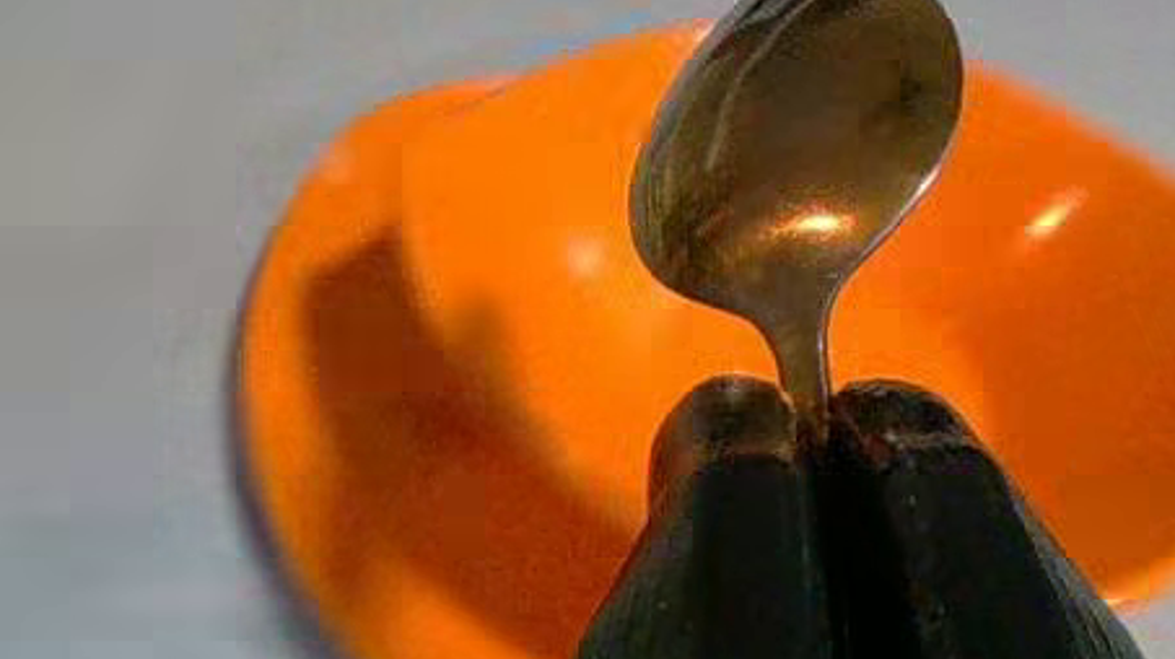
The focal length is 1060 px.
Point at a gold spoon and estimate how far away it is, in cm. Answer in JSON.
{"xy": [805, 123], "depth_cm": 11.9}
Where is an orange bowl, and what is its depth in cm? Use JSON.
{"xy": [465, 361], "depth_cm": 19.0}
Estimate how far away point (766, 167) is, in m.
0.118
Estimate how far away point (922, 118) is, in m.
0.119
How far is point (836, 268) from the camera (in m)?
0.116
